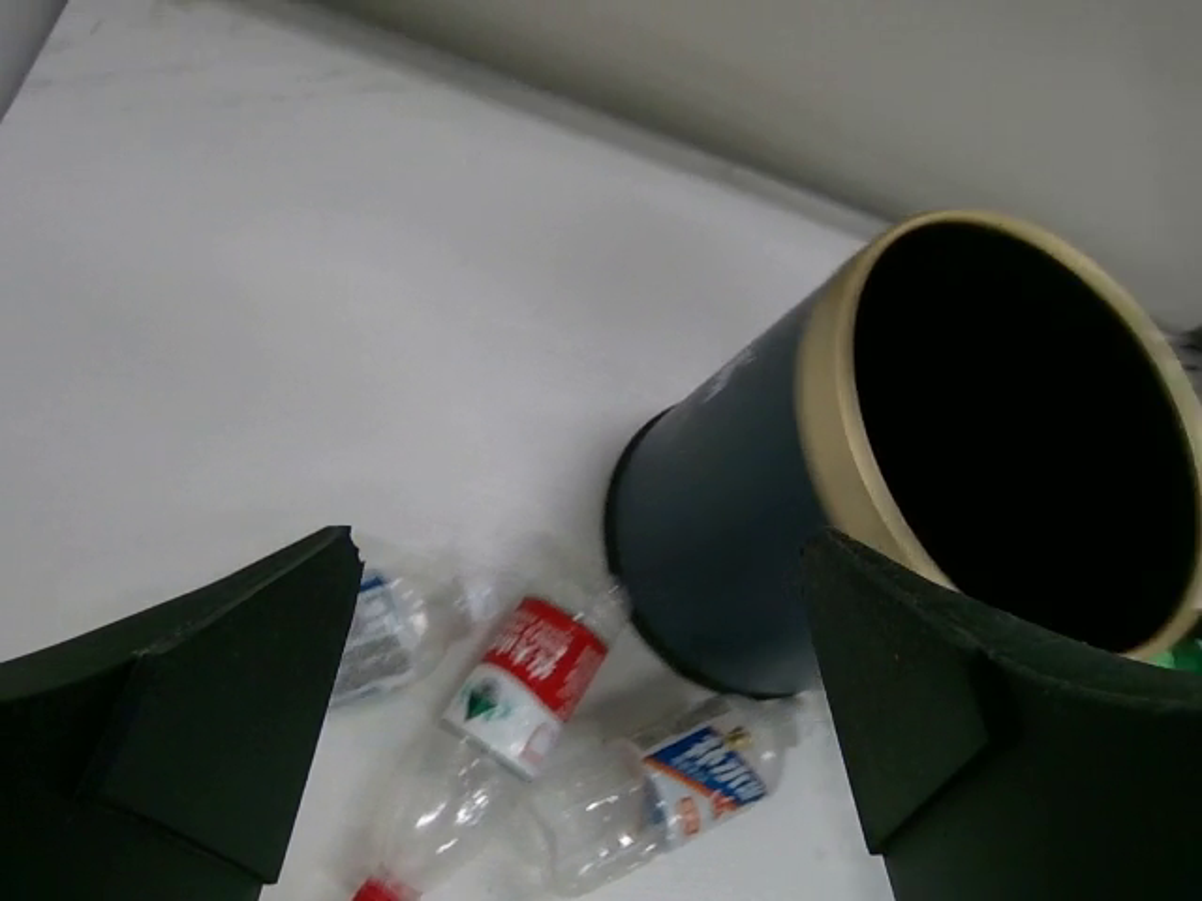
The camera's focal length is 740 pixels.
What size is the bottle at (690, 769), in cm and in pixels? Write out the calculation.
Physical size ≈ 20.0 cm
Opposite edges: (534, 848), (793, 719)
Size in pixels = √((793 - 534)² + (848 - 719)²) = 289 px
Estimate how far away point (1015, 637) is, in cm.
8.7
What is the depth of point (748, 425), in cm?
35.7
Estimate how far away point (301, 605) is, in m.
0.122
